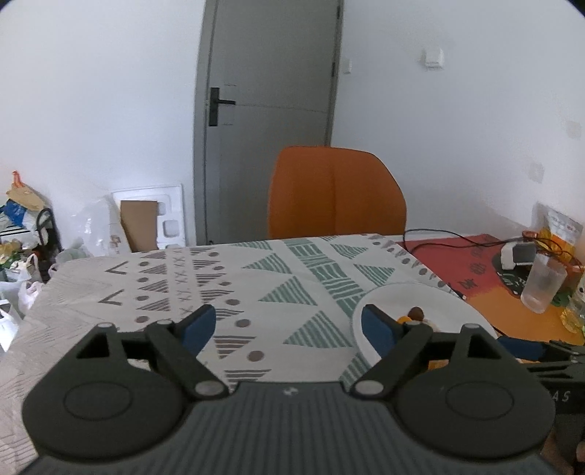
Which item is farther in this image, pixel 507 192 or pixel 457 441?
pixel 507 192

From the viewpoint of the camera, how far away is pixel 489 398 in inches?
1.78

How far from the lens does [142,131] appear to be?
1.309 metres

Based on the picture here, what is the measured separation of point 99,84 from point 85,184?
61.8cm

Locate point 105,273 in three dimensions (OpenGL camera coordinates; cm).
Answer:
(-31.2, -4.9, -37.9)

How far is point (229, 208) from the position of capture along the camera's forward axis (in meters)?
1.703

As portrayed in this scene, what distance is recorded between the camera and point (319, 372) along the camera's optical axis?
0.269 m

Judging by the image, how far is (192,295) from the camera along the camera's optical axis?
14.21 inches

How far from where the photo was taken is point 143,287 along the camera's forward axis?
36.3cm

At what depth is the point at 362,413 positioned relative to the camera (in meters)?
0.050

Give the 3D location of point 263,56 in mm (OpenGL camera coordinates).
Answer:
(-166, 1124, -1339)

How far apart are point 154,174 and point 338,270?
1414 mm

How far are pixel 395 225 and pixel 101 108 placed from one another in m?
1.634

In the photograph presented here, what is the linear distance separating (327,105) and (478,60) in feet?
3.626

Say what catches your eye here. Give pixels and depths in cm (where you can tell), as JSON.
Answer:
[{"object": "clear cup", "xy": [543, 283]}, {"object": "orange chair", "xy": [335, 194], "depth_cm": 83.8}, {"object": "plate", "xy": [450, 303], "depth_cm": 34.1}]

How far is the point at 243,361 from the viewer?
275 mm

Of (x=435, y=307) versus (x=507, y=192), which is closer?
(x=435, y=307)

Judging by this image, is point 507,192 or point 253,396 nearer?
point 253,396
